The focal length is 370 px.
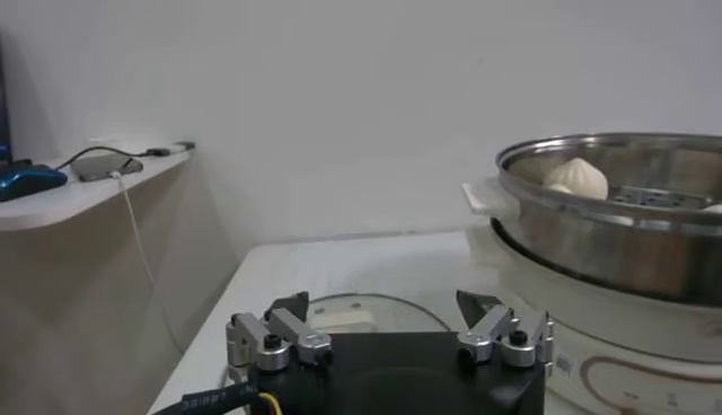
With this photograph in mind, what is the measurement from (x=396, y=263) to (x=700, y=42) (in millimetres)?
638

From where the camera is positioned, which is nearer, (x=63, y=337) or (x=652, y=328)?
(x=652, y=328)

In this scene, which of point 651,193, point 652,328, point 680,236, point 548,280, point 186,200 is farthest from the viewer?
point 186,200

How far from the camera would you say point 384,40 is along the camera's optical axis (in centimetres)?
64.6

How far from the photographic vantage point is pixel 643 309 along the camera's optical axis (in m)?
0.284

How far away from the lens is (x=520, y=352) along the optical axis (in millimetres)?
149

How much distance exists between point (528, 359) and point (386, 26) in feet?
2.033

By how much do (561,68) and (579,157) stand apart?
245 millimetres

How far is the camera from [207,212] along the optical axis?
77.1cm

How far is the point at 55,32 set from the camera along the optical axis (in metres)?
0.659

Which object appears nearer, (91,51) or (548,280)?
(548,280)

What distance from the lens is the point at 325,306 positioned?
54.4 cm

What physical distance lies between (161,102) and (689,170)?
0.834 meters

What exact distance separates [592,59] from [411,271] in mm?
489

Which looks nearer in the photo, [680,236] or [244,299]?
[680,236]

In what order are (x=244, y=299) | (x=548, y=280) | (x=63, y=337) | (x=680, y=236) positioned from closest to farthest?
(x=680, y=236) < (x=548, y=280) < (x=244, y=299) < (x=63, y=337)

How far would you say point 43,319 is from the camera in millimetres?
869

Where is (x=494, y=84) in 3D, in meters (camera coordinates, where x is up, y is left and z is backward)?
(0.228, -0.234, -0.665)

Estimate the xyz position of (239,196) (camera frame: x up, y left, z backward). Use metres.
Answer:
(0.029, 0.255, -0.757)

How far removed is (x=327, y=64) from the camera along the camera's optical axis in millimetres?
664

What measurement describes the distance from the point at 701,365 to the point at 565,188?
0.223m

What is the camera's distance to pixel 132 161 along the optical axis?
575 millimetres

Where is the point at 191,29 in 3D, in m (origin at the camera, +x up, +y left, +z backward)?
(0.320, 0.307, -0.651)
